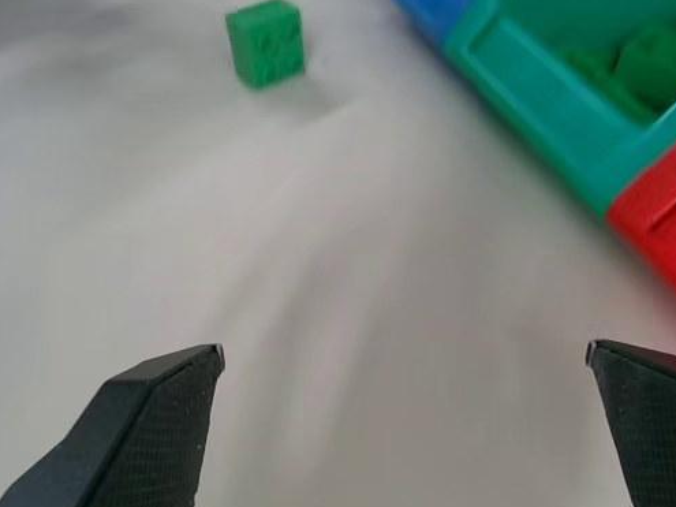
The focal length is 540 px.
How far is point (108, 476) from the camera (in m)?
0.060
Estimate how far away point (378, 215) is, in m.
0.226
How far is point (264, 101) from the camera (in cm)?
26.9
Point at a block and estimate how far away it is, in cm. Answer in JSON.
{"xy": [266, 43], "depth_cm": 25.5}
